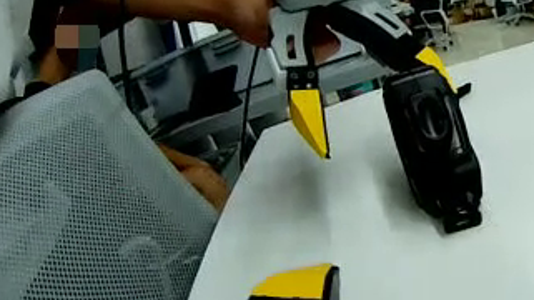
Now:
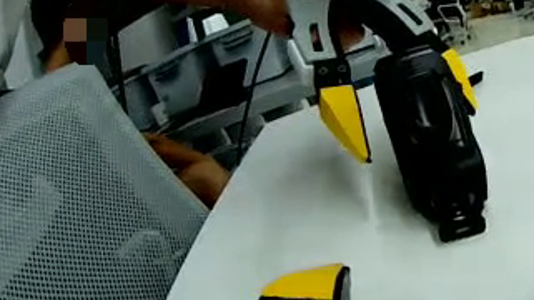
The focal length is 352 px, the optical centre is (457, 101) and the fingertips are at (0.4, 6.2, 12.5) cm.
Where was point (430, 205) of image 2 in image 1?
[435, 205]
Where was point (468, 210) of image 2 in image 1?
[467, 207]
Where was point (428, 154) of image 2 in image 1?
[431, 159]
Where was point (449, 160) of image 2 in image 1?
[450, 165]
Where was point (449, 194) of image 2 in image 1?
[450, 194]
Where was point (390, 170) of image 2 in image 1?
[395, 173]
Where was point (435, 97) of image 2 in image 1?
[439, 112]
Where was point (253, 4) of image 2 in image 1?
[238, 18]
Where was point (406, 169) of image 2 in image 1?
[412, 172]
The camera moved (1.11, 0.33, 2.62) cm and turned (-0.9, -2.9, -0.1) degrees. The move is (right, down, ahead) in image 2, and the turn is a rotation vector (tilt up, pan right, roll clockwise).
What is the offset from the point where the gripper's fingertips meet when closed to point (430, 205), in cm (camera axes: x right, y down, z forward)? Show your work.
In image 1: (435, 205)
Lens distortion: small
Corrected for the turn = (435, 205) rotated by (0.9, 2.9, 0.1) degrees = (453, 199)
Disparity in x = 453 − 430 = 23 px
Pixels from centre = 453 − 457 = -4 px
Depth = (focal length × move right − pixels from centre × move ahead) / disparity = (352 × 1.11 − (-4) × 2.62) / 23 = (390.72 − (-10.48)) / 23 = 401.2 / 23 = 17.4 cm
Right of the camera = (x − centre x) × depth / focal length = (430 − 457) × 17.4 / 352 = -1.3 cm
Down from the camera = (y − centre y) × depth / focal length = (205 − 101) × 17.4 / 352 = 5.1 cm
From the fingertips = (right, down, depth) − fingertips = (-1.3, 5.1, 17.4) − (0.4, 6.2, 12.5) = (-1.7, -1.1, 4.9) cm
Would closing now pinch that exact spot? no
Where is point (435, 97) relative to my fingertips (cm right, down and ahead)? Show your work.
In image 1: (439, 112)
Lens distortion: small
Corrected for the turn = (439, 112) rotated by (0.9, 2.9, 0.1) degrees = (457, 106)
Disparity in x = 457 − 435 = 22 px
Pixels from centre = 457 − 457 = 0 px
Depth = (focal length × move right − pixels from centre × move ahead) / disparity = (352 × 1.11 − 0 × 2.62) / 22 = (390.72 − 0) / 22 = 390.72 / 22 = 17.8 cm
Right of the camera = (x − centre x) × depth / focal length = (435 − 457) × 17.8 / 352 = -1.1 cm
Down from the camera = (y − centre y) × depth / focal length = (97 − 101) × 17.8 / 352 = -0.2 cm
From the fingertips = (right, down, depth) − fingertips = (-1.1, -0.2, 17.8) − (0.4, 6.2, 12.5) = (-1.5, -6.4, 5.3) cm
Would closing now pinch that exact spot? no
